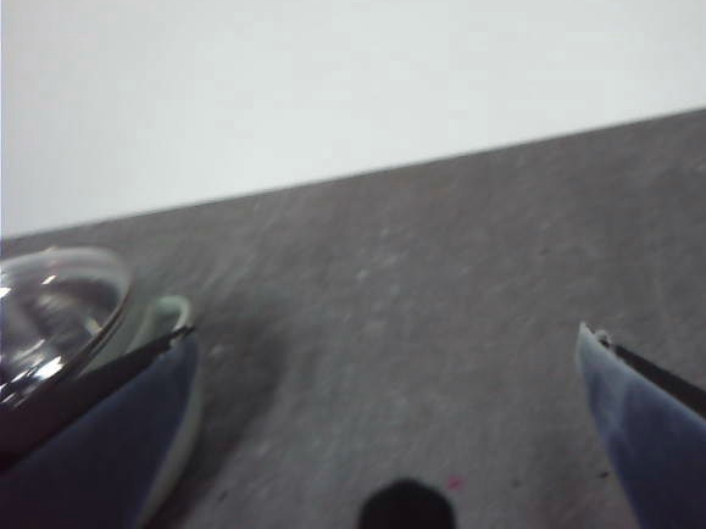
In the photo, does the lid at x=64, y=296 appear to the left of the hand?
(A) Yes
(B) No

A

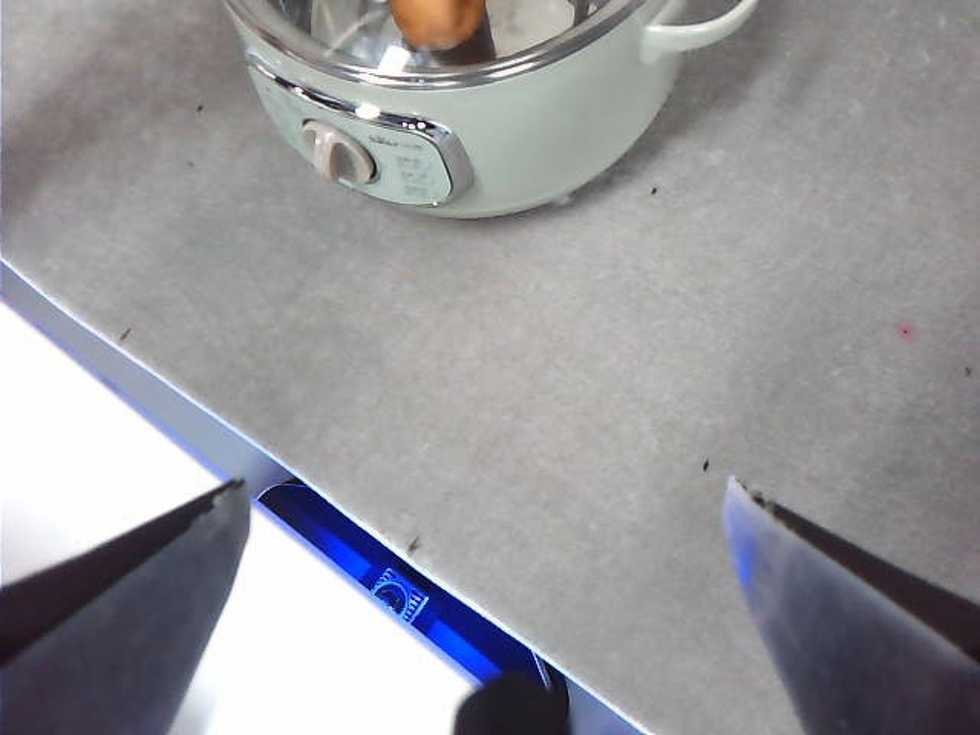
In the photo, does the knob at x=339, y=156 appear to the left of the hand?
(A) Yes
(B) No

A

